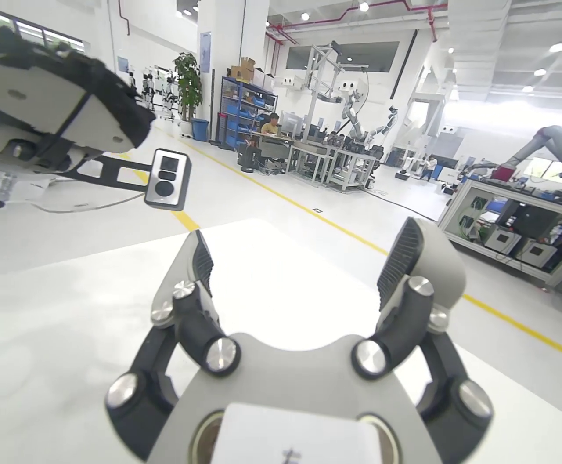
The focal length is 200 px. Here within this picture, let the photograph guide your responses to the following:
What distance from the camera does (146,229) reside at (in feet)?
5.203

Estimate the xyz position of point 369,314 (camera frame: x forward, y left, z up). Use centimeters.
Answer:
(43.6, -16.0, -21.7)

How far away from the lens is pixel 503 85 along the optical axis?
17.115 feet

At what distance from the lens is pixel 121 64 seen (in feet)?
17.800

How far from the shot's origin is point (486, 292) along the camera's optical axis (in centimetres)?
186.9

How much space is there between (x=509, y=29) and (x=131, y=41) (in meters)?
9.117

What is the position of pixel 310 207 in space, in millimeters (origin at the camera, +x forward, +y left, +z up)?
(2855, -176, 138)

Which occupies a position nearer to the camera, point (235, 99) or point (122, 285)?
point (122, 285)

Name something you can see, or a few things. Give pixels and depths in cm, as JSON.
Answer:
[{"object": "tabletop", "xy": [272, 263], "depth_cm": 51.8}]

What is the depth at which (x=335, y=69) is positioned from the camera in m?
3.924

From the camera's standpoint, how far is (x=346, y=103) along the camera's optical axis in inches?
141.02

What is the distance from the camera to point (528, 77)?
487.6cm

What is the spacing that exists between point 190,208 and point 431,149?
715.0 centimetres

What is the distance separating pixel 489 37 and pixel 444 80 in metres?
1.783

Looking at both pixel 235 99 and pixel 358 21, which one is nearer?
pixel 235 99

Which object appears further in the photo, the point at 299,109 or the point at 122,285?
the point at 299,109

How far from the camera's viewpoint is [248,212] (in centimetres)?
228.9

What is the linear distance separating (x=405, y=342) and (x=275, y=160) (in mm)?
4427
